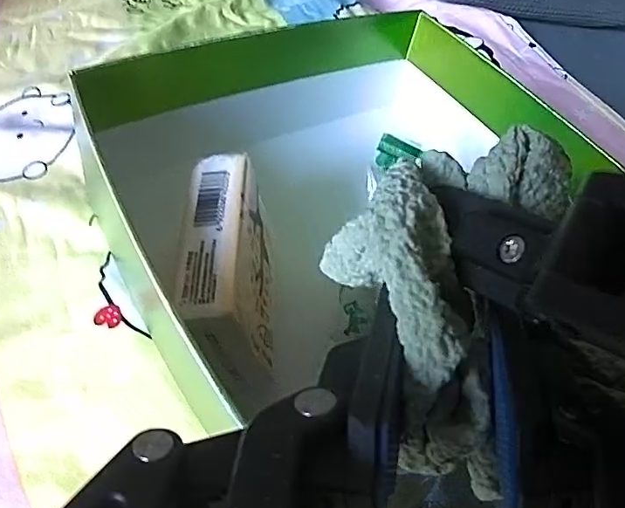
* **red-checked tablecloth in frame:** False
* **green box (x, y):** [247, 61]
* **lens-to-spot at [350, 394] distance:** 8.9 cm
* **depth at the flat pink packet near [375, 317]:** Can't see any flat pink packet
